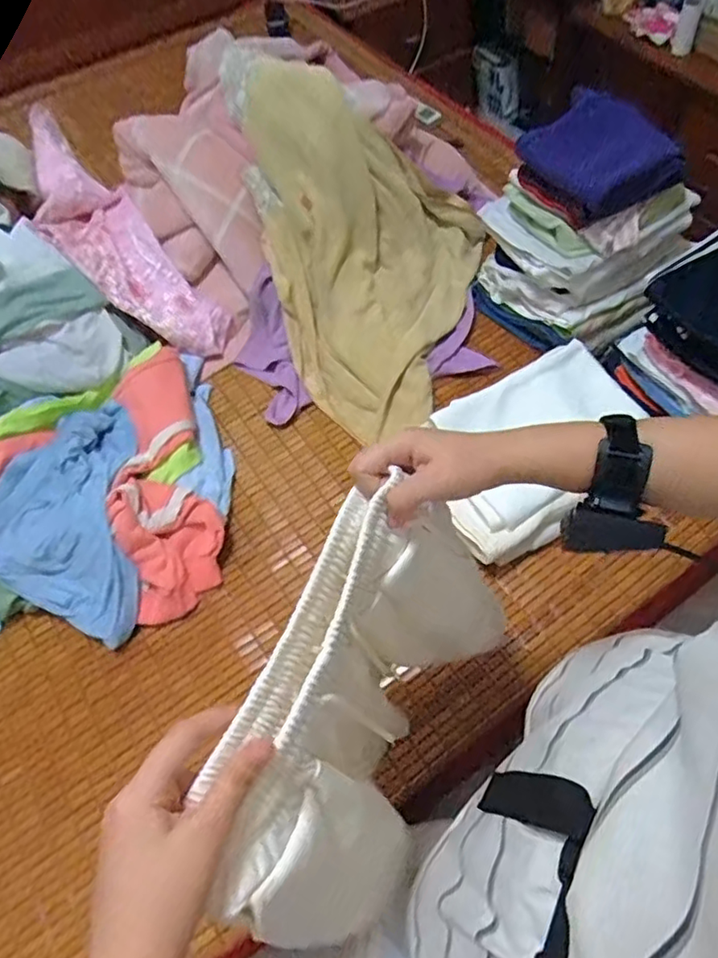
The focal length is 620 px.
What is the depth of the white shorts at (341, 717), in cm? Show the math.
Opposite edges: (444, 504), (219, 922)
Actual span: about 35.4 cm
Span in pixels = sqrt((444 - 219)^2 + (922 - 504)^2) = 475 px
Depth = focal length * actual span / span in pixels = 620 * 35.4 / 475 = 46.2 cm
